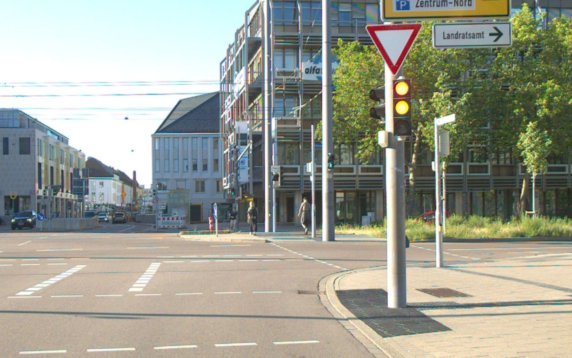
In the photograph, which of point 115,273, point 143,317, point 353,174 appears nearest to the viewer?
point 143,317

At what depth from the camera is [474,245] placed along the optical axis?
90.0 feet

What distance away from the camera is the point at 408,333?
8972 millimetres

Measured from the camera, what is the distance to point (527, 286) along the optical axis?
45.0 ft

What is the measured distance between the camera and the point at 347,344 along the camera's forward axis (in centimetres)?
846

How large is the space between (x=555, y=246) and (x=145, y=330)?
2096 centimetres

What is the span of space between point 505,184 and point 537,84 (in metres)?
9.01

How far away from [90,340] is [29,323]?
147 cm

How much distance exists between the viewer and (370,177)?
2651 inches

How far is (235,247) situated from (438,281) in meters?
12.0

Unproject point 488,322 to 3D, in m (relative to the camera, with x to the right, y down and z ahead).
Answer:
(2.56, 1.73, 9.59)

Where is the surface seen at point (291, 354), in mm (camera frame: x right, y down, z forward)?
(59, 1736, 7744)

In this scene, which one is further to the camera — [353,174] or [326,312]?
[353,174]

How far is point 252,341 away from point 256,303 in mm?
3220

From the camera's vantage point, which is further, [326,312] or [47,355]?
[326,312]

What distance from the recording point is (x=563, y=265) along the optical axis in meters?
18.3

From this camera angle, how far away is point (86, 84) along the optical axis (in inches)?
1307

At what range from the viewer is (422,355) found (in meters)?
7.83

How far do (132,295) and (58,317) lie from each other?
263 cm

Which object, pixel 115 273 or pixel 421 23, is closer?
pixel 421 23

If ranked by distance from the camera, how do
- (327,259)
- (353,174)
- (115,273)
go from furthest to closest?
(353,174) → (327,259) → (115,273)

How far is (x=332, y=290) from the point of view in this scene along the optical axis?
45.0 feet

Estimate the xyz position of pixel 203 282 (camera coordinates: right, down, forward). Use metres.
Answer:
(-1.62, 1.95, 14.73)
